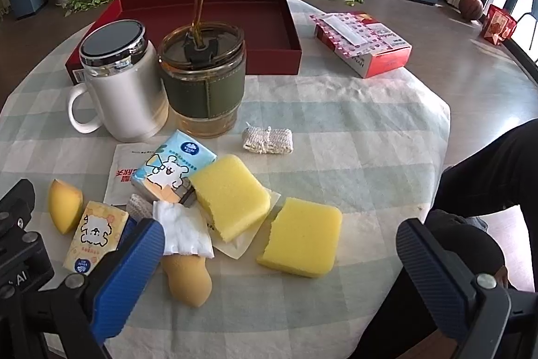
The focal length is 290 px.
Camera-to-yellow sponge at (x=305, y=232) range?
about 23 cm
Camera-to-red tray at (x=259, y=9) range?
about 53 cm
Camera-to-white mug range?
about 26 cm
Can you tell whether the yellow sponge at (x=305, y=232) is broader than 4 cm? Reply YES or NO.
YES
